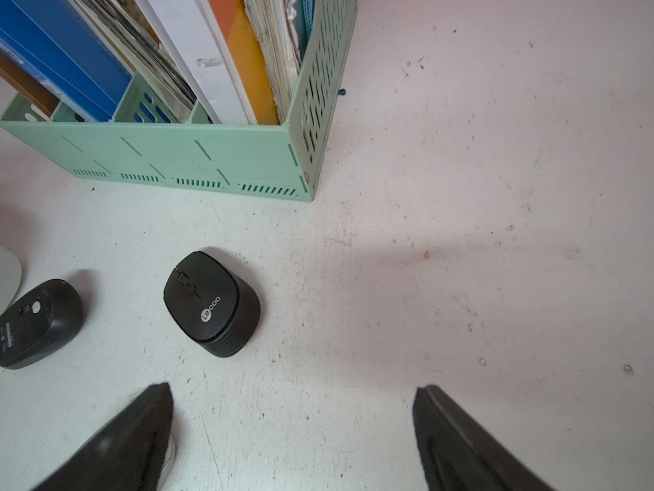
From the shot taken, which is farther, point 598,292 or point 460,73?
point 460,73

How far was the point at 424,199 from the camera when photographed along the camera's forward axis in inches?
9.73

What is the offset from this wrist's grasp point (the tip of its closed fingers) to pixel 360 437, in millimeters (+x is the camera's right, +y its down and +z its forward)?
(32, 72, 98)

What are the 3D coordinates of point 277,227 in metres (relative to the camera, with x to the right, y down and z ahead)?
(-0.049, -0.016, 0.259)

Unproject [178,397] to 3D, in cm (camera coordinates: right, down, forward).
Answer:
(-12.5, 11.9, 21.7)

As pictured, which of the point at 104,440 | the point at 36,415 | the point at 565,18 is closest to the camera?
the point at 104,440

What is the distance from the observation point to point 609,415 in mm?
182

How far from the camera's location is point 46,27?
17.9cm

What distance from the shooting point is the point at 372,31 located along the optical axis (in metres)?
0.332

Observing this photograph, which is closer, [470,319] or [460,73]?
[470,319]

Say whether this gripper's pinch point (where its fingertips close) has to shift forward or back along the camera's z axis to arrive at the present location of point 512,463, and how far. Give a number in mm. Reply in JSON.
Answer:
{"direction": "back", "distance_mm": 28}

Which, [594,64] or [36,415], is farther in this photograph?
[594,64]

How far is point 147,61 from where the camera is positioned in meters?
0.196

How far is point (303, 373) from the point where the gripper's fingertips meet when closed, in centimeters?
12.4

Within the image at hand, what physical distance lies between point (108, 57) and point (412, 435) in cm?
36.7

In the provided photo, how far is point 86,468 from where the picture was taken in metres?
0.056

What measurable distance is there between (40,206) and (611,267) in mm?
583

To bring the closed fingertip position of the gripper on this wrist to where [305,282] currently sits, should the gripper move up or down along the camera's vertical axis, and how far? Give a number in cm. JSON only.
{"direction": "up", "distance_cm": 2.1}

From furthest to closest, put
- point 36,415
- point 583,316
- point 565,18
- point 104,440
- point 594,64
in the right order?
1. point 565,18
2. point 594,64
3. point 36,415
4. point 583,316
5. point 104,440

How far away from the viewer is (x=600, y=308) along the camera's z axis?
7.95 inches

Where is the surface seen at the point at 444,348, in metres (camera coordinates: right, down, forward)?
(0.082, 0.068, 0.205)

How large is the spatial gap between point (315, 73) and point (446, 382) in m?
0.239

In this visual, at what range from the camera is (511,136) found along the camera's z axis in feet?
0.842

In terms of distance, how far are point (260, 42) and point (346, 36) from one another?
189 millimetres

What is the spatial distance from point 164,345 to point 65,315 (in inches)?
3.98

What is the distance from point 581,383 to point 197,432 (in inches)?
10.45

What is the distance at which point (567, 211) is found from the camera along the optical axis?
227mm
